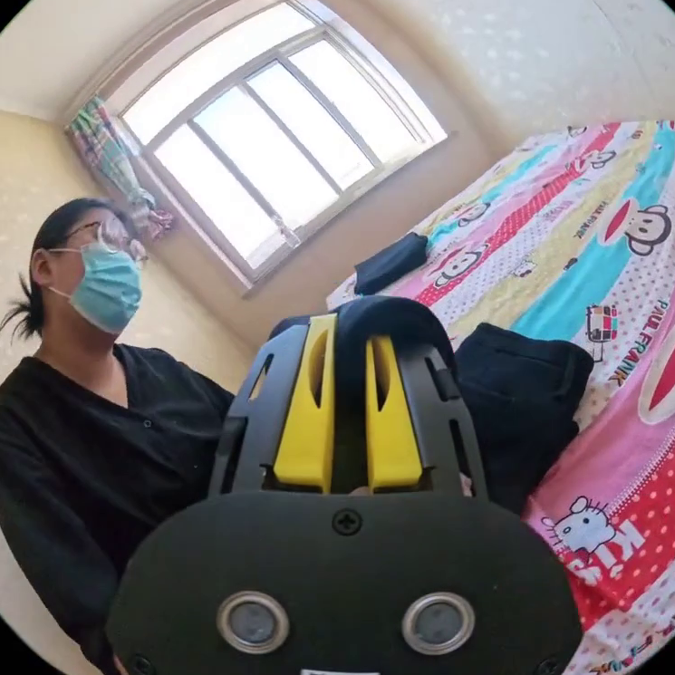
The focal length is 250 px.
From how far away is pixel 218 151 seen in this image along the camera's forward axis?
173.3cm

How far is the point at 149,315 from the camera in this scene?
1.389 m

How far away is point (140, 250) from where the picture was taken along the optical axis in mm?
1589

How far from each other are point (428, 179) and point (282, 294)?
158.5 cm

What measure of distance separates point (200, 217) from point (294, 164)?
95.0cm

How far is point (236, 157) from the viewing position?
178.6cm

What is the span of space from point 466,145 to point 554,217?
176.1 cm

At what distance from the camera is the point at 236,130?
168.9cm

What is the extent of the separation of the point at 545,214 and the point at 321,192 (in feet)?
6.018

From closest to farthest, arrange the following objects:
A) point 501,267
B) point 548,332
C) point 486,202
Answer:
point 548,332 → point 501,267 → point 486,202

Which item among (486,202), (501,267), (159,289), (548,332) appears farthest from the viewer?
(159,289)

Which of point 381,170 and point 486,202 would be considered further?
point 381,170

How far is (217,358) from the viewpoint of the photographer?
1807 mm

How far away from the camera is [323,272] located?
205.1 centimetres

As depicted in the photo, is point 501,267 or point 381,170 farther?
point 381,170

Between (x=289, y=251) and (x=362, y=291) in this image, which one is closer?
(x=362, y=291)

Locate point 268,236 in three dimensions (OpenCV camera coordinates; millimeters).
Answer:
(-611, -885, 2071)

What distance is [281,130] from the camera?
1.738m

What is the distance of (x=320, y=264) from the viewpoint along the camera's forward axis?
202.6 centimetres

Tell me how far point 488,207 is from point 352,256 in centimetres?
119.7

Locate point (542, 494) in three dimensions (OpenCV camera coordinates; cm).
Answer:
(27.6, 21.8, 23.7)

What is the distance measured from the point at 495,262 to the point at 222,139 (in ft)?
7.838

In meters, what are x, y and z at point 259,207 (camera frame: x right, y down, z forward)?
(-0.688, -1.127, 1.973)
